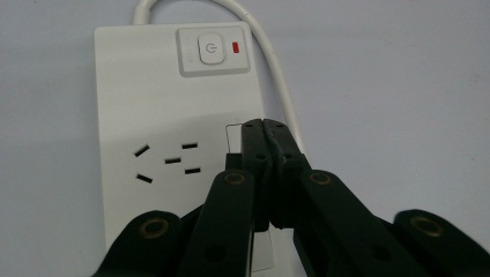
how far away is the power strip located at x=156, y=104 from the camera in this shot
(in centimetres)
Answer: 12.8 cm
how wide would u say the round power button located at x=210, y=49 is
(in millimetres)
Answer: 13 mm
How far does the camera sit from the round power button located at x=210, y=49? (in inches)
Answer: 5.4 in
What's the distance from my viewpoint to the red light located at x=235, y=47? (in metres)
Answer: 0.139 m
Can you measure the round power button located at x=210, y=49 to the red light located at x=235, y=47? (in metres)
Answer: 0.014 m
